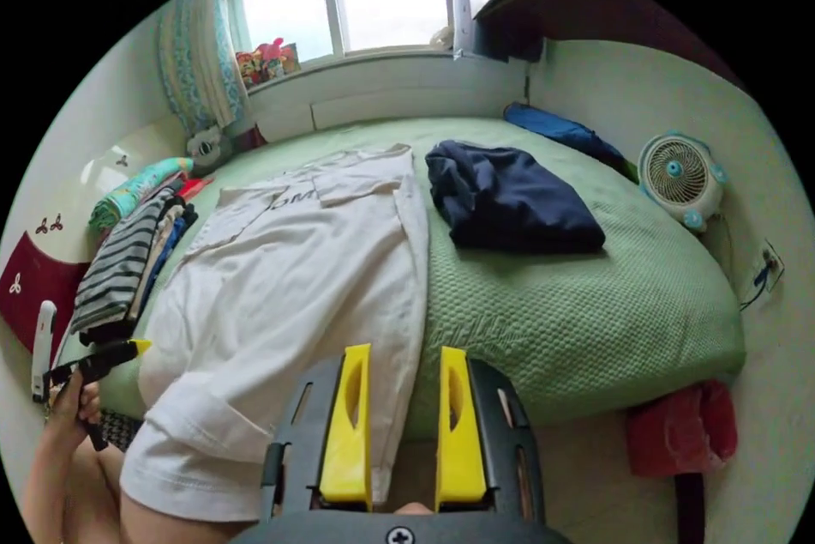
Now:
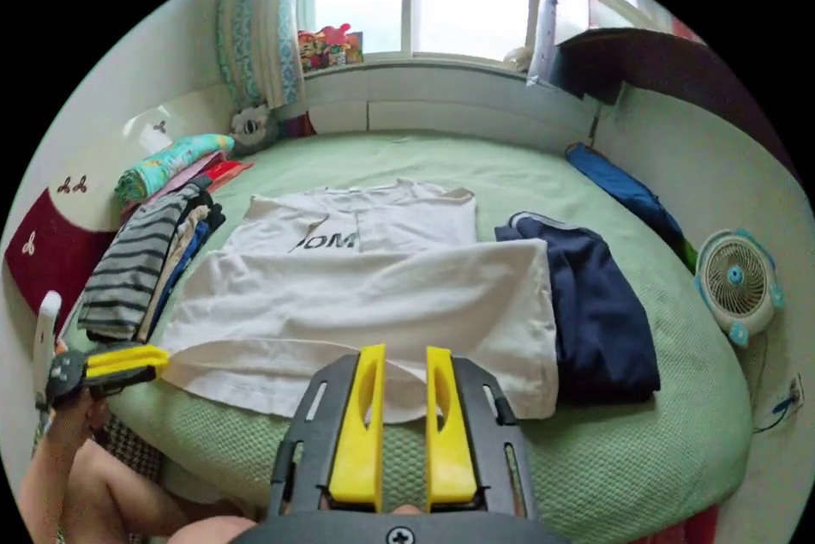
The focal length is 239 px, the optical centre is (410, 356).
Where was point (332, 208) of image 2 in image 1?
[291, 182]
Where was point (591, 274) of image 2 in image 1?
[516, 171]
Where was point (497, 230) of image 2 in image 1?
[427, 157]
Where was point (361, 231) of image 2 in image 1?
[317, 186]
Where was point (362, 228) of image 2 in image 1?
[317, 184]
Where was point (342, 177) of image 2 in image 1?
[297, 163]
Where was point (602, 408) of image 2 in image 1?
[549, 256]
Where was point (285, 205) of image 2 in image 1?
[251, 189]
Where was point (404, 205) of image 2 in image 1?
[353, 165]
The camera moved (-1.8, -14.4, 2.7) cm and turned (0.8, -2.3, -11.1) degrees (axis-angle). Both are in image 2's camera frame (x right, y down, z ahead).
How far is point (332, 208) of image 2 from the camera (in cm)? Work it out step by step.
In image 1: (291, 182)
Lens distortion: too large to triangulate
Depth ≈ 42.2 cm
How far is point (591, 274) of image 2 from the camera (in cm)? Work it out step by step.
In image 1: (516, 171)
Lens distortion: too large to triangulate
Depth ≈ 27.4 cm
